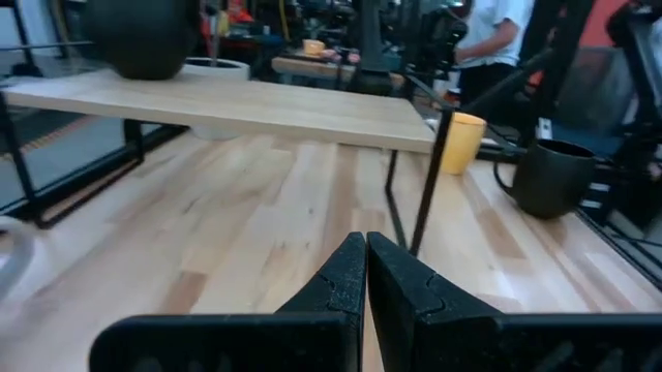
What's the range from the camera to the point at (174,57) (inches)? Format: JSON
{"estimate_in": 16.3}
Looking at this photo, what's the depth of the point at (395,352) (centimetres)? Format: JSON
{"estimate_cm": 7.3}
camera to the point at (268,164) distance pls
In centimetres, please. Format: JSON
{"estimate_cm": 58.2}
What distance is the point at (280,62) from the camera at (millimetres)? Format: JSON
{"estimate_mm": 2254}
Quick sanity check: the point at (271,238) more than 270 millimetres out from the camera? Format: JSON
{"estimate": true}
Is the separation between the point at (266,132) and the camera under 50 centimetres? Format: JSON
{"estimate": true}
